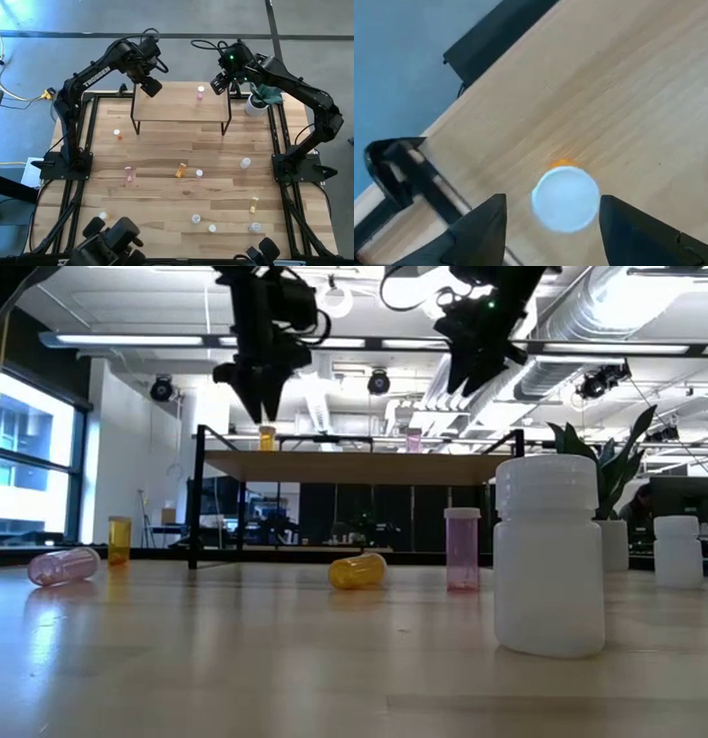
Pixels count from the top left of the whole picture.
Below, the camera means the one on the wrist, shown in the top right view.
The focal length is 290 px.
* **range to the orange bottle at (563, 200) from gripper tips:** 8mm
